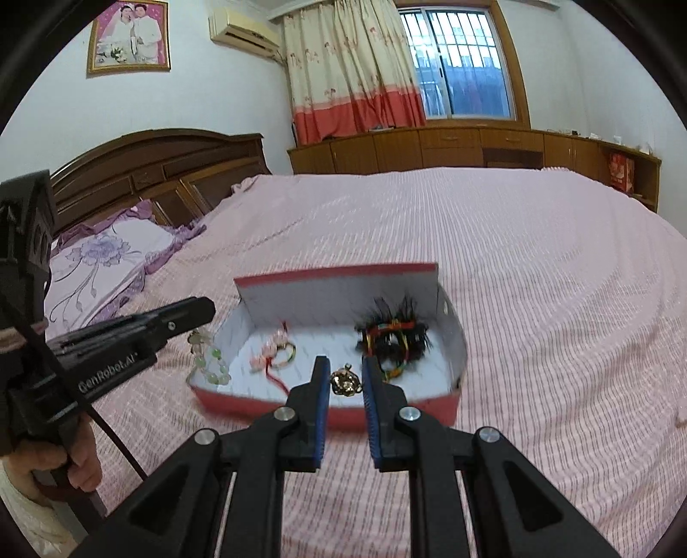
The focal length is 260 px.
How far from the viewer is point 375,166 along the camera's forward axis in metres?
1.947

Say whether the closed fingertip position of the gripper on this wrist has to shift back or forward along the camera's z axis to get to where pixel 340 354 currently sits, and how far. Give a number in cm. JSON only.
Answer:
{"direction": "forward", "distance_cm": 17.5}

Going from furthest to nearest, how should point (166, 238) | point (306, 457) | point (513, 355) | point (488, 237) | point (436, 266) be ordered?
point (166, 238)
point (488, 237)
point (436, 266)
point (513, 355)
point (306, 457)

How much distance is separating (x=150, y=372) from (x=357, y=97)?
7.858 feet

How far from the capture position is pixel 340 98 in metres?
1.826

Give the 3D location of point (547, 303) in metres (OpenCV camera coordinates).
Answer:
(0.270, 0.006, 0.275)

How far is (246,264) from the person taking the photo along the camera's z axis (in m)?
0.586

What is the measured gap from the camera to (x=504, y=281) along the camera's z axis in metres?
0.334

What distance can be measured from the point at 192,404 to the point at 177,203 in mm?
1017

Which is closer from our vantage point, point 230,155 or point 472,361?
point 472,361

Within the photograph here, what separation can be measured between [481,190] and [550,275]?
0.507 m

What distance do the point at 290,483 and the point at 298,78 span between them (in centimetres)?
273.4

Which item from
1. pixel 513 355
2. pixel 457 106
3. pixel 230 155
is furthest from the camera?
pixel 457 106

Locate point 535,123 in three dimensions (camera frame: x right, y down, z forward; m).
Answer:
(1.806, -1.658, 1.580)

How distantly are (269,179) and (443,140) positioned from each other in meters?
1.414

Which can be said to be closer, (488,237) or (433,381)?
(433,381)

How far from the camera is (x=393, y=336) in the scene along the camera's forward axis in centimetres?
25.4

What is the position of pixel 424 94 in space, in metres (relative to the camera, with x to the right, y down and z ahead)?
(0.758, -1.939, 1.864)

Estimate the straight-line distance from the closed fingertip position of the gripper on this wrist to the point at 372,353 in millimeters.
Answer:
135

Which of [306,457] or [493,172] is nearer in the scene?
[306,457]

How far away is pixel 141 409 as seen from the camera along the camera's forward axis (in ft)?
0.818

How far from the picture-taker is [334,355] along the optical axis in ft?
0.998

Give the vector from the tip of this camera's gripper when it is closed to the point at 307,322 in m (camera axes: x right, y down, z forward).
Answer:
(-0.053, -0.004, 0.234)

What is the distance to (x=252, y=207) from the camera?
0.915 metres

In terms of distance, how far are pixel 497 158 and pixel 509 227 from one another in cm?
179.0

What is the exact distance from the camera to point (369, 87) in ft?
5.568

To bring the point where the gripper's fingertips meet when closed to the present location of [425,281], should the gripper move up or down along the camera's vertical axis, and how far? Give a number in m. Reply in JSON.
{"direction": "up", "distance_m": 0.056}
